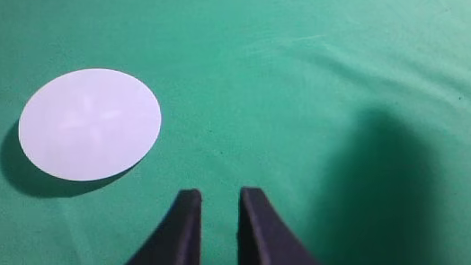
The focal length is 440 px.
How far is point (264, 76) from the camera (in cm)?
41.0
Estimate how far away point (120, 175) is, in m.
0.355
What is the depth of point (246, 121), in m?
0.380
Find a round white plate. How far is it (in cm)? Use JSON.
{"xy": [89, 125], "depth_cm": 37.9}
